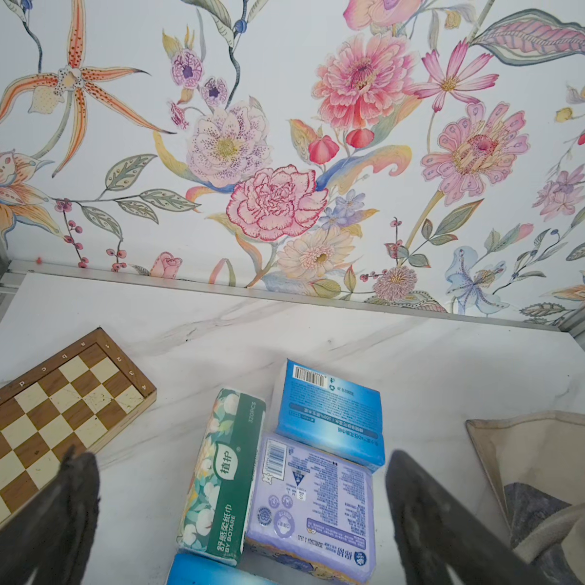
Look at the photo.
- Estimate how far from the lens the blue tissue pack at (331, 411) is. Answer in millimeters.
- approx. 400 mm
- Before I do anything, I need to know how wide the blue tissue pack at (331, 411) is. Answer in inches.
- approx. 3.6 in
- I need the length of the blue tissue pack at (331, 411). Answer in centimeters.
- approx. 12.8 cm
